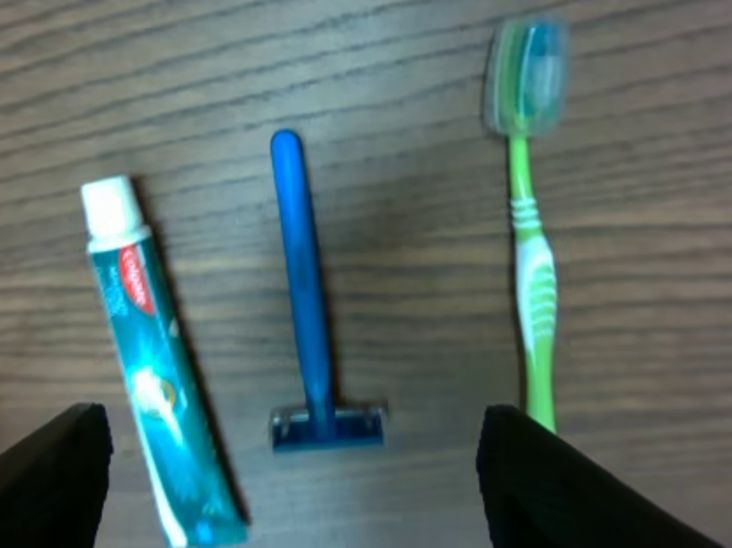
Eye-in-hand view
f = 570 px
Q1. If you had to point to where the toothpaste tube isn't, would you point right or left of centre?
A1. right

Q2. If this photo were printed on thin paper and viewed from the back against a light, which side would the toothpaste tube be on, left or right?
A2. right

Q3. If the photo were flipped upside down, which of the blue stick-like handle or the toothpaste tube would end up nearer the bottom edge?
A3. the blue stick-like handle

